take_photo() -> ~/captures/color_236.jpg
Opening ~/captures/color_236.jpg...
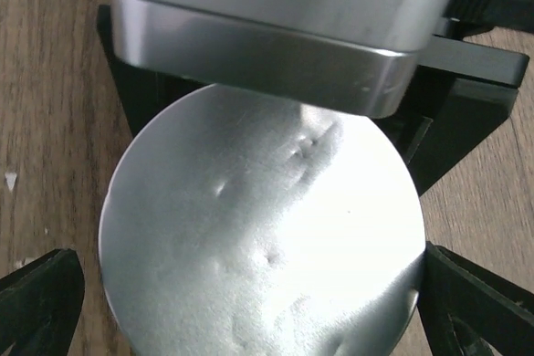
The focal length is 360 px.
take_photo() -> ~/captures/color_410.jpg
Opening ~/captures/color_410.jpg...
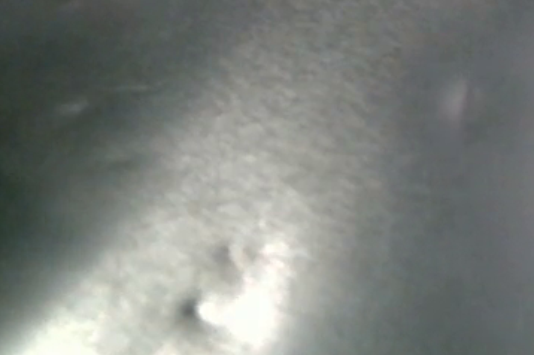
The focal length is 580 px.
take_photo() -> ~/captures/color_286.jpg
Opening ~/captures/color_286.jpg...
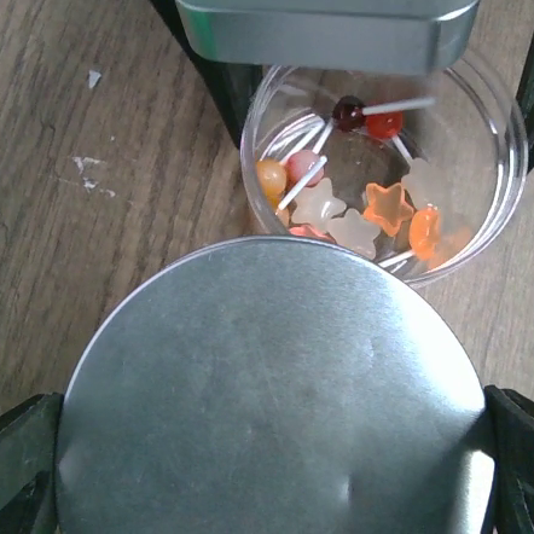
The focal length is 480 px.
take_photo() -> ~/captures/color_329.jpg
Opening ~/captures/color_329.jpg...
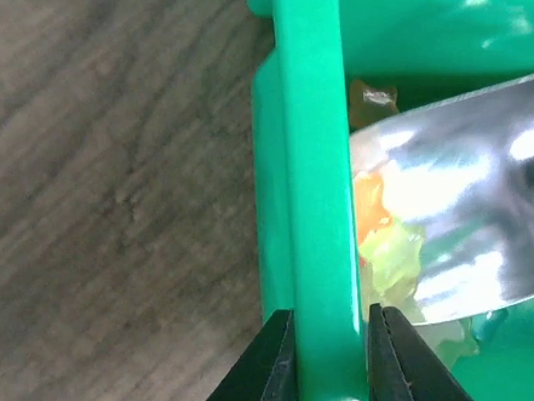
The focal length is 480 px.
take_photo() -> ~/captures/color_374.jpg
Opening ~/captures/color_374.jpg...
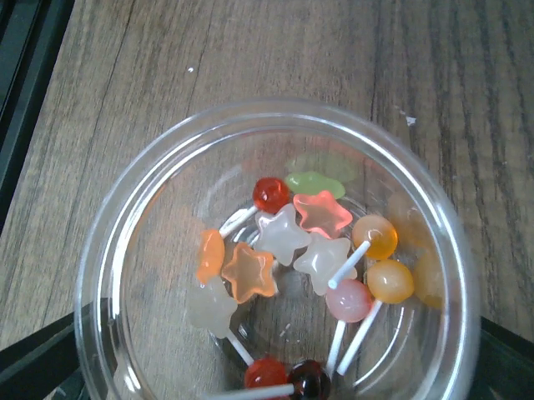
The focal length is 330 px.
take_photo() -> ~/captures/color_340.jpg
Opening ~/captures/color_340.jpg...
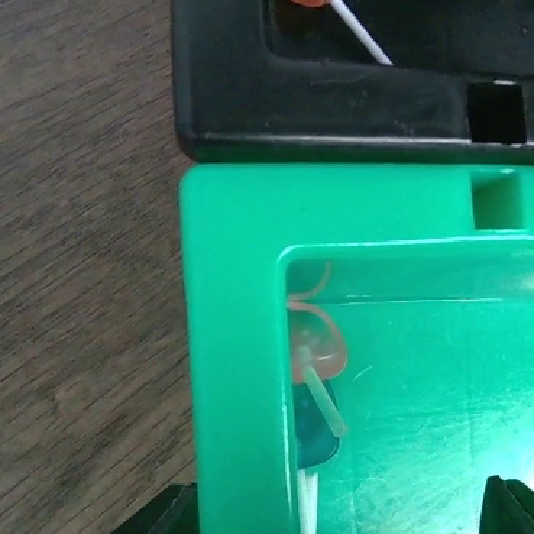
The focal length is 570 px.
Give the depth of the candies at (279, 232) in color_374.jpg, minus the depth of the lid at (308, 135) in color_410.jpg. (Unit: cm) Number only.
7.7

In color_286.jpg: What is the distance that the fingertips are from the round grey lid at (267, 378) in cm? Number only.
1.4

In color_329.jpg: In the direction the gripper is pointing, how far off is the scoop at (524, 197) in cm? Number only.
5.2

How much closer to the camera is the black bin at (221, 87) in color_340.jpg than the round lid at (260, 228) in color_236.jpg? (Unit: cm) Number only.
3.1

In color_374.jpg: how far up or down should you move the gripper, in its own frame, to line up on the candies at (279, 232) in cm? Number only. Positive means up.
1.0

